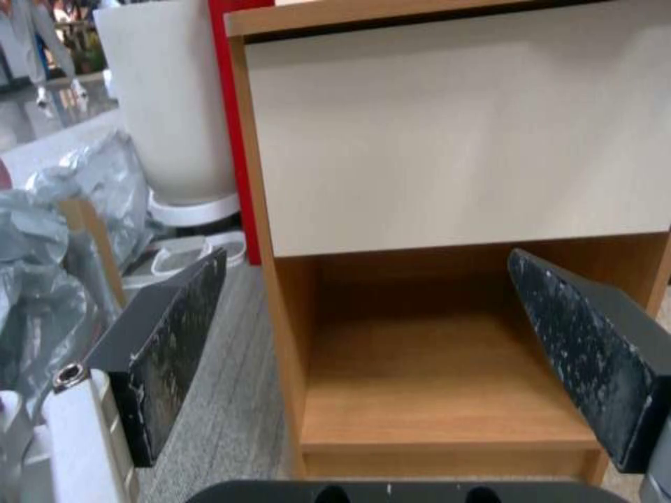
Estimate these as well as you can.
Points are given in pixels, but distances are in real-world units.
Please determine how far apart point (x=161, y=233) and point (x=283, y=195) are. 80 centimetres.
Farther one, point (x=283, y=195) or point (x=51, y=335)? Point (x=51, y=335).
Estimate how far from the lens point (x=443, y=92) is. 27 centimetres.
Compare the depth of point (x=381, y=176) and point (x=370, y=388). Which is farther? Point (x=370, y=388).
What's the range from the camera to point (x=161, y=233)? 97 centimetres.
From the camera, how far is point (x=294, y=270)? 42 centimetres.
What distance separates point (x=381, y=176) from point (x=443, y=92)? 7 centimetres.
